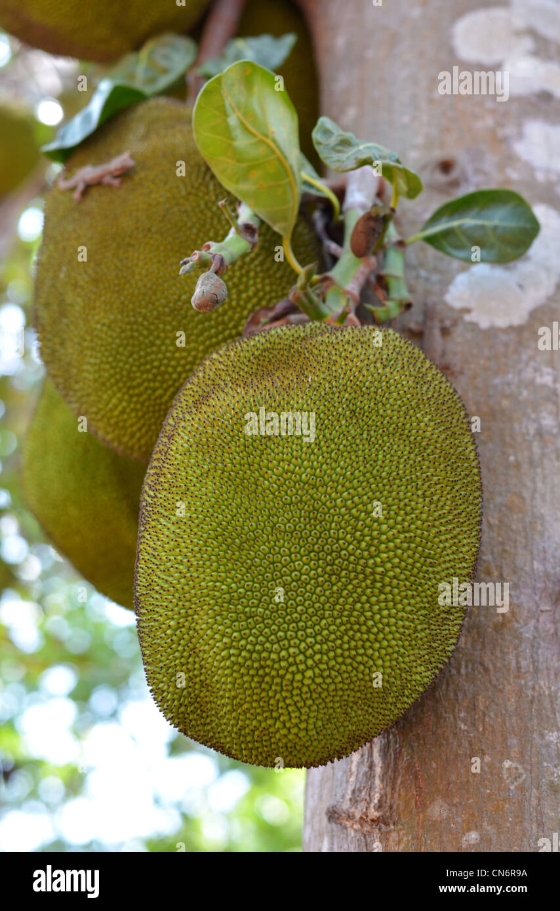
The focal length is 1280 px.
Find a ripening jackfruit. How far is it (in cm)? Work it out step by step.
Pixel: (303, 542)
Edge pixels: (252, 761), (354, 331)
Apparent span = √((354 − 252)² + (761 − 331)²) = 442 px
Actual span ≈ 29.2 cm
Distance = focal length × actual span / apparent span = 1280 × 29.2 / 442 = 84.6 cm
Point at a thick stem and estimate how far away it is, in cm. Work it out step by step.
Pixel: (349, 261)
Edge pixels: (340, 312), (365, 167)
Apparent span = √((365 − 340)² + (312 − 167)²) = 147 px
Actual span ≈ 12.0 cm
Distance = focal length × actual span / apparent span = 1280 × 12.0 / 147 = 104.5 cm
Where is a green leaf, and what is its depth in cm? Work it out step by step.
Pixel: (252, 141)
Edge pixels: (225, 70), (287, 243)
Apparent span = √((287 − 225)² + (243 − 70)²) = 184 px
Actual span ≈ 14.3 cm
Distance = focal length × actual span / apparent span = 1280 × 14.3 / 184 = 99.5 cm
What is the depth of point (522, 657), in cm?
88.7
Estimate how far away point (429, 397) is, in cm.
89.3
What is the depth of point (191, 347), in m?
1.07
